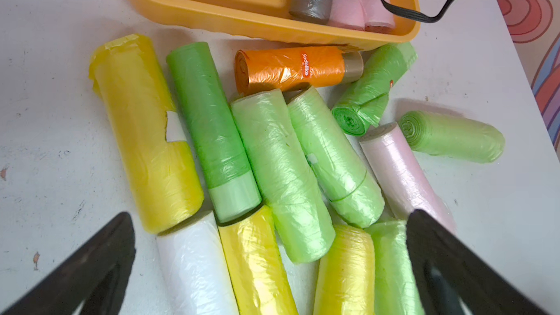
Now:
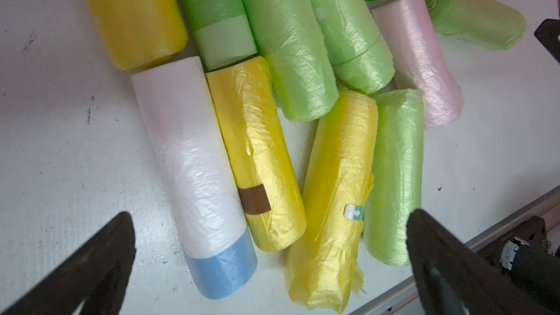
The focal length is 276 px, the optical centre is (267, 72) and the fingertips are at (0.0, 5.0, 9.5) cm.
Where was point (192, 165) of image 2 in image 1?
out of view
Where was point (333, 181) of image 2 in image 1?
out of view
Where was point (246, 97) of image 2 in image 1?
[252, 250]
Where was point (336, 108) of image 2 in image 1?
[334, 246]
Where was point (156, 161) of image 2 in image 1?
out of view
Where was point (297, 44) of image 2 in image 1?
[294, 195]
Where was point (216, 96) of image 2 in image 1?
[227, 250]
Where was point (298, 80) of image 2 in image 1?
[297, 226]
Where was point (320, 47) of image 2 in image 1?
[314, 192]
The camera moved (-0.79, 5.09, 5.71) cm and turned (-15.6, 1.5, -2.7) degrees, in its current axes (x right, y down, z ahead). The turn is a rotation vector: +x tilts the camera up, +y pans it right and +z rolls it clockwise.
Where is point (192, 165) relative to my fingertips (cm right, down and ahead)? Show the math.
In image 1: out of view, so can't triangulate
Depth ≈ 17.5 cm
Right of the camera ≈ -4.8 cm
Down from the camera ≈ 5.5 cm
Offset = (right, down, depth) - fingertips = (-4.8, 5.5, 17.5) - (0.0, 5.0, 9.5) = (-4.8, 0.5, 8.0) cm
Between the fingers? no
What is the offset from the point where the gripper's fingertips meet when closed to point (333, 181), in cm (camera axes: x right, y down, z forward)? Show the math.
In image 1: out of view, so can't triangulate
Depth ≈ 21.9 cm
Right of the camera ≈ 5.3 cm
Down from the camera ≈ 8.1 cm
Offset = (right, down, depth) - fingertips = (5.3, 8.1, 21.9) - (0.0, 5.0, 9.5) = (5.3, 3.1, 12.4) cm
Between the fingers? no
